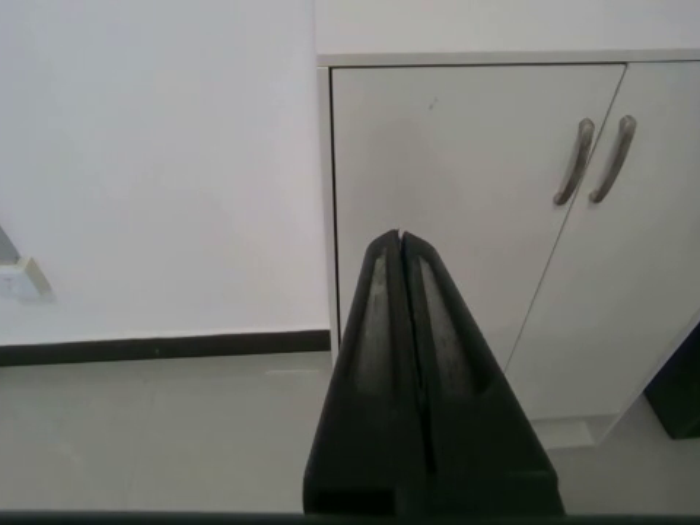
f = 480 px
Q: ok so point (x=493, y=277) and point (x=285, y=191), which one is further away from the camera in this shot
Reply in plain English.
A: The more distant is point (x=285, y=191).
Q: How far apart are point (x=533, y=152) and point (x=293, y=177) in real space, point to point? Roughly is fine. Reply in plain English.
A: Around 44 cm, point to point.
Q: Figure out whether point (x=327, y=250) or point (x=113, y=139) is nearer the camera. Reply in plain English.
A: Point (x=327, y=250), I think.
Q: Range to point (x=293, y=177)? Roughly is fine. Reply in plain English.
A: About 81 cm from the camera.
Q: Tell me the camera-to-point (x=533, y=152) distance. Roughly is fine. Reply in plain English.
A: Its depth is about 46 cm.
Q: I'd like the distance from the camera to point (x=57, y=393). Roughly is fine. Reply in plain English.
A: 107 cm or so.
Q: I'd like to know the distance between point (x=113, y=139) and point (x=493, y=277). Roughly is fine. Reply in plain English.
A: Estimated: 61 cm.
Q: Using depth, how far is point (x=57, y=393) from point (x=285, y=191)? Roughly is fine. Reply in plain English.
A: Somewhere around 72 cm.
